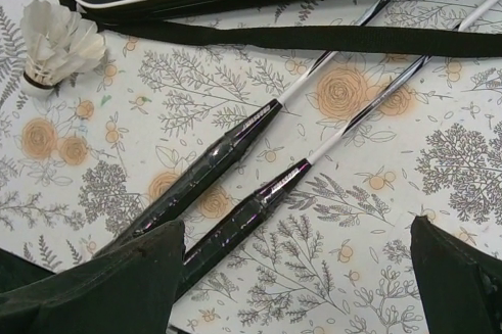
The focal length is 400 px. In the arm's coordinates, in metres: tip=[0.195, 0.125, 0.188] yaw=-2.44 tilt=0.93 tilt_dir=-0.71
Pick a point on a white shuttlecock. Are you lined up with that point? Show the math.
White shuttlecock: pixel (49, 52)
Where the gripper would land if lowered vertically: (346, 210)
Error right in the picture ≈ -0.233 m
Error up in the picture ≈ 0.126 m
Picture right, in the arm's axes = (cos(yaw), sin(yaw)) = (cos(-2.44), sin(-2.44)) = (-0.764, -0.645)
Picture up, in the arm's axes = (-sin(yaw), cos(yaw)) = (0.645, -0.764)
Move = error right × picture right + error up × picture up = -0.233 × (-0.764, -0.645) + 0.126 × (0.645, -0.764) = (0.259, 0.054) m
Target = tip + move = (0.195, 0.125) + (0.259, 0.054) = (0.454, 0.179) m
Distance to move = √(0.259² + 0.054²) = 0.265 m
Lined up (within 0.02 m)? 0.265 ≥ 0.02, so no
